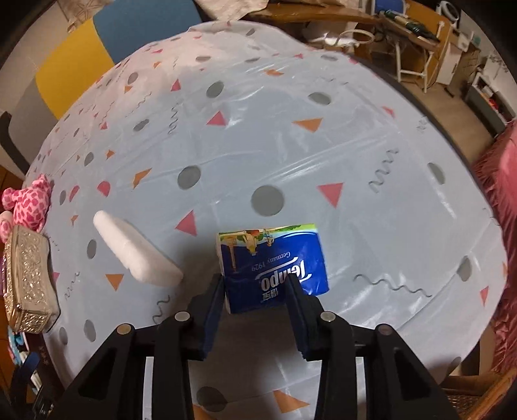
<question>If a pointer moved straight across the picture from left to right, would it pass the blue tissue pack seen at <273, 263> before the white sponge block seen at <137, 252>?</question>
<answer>No.</answer>
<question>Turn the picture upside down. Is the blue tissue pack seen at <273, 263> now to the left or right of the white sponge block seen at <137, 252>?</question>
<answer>Left.</answer>
